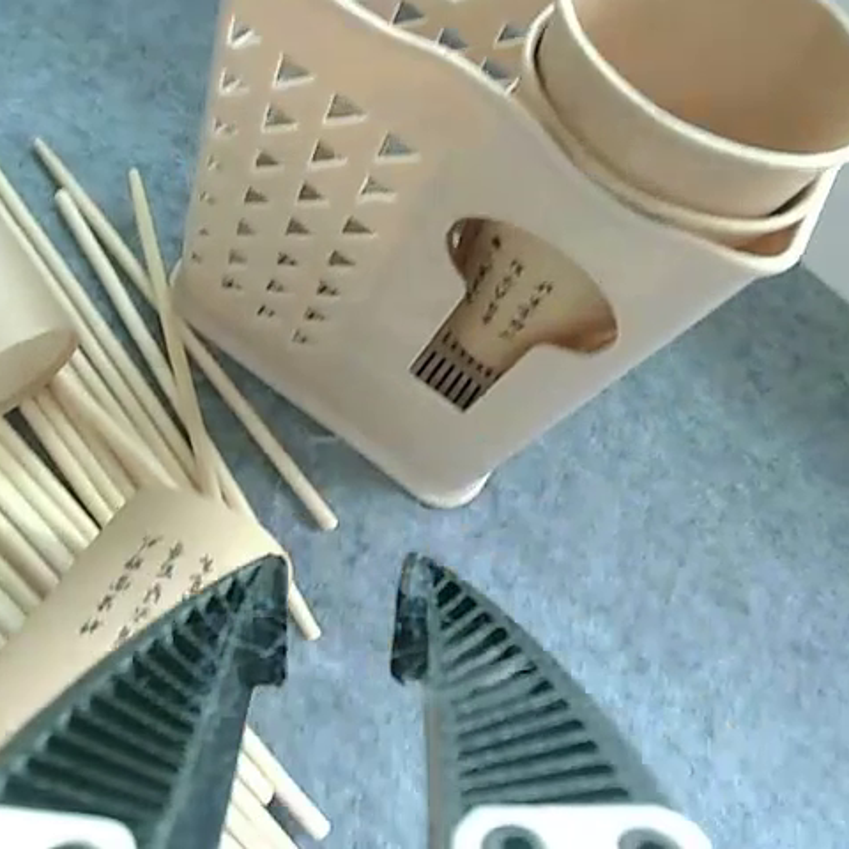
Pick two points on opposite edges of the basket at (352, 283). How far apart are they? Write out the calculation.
Actual size ≈ 13.3 cm
Edge pixels: (208, 93), (652, 351)
Apparent size = sqrt((652 - 208)^2 + (351 - 93)^2) = 514 px
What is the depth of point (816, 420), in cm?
37.9
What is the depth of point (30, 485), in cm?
25.3
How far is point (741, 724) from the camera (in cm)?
29.7
